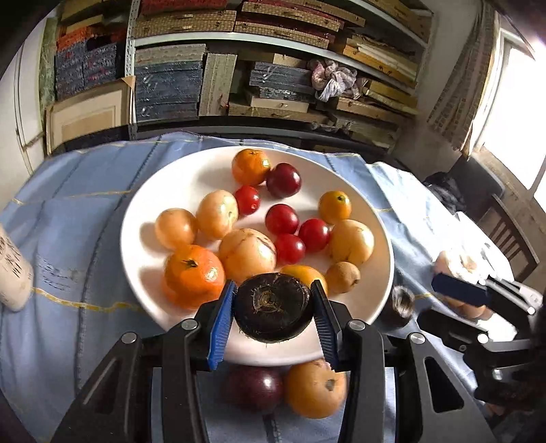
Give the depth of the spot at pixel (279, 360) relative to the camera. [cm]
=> The depth is 10.4cm.
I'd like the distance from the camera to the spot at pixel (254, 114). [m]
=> Estimated at 1.079m.
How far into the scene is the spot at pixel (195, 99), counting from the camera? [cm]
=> The depth is 94.8cm.
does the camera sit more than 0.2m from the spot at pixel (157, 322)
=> nope
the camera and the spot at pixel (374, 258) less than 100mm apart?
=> nope
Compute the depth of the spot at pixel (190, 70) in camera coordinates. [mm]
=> Roughly 807mm from the viewpoint.
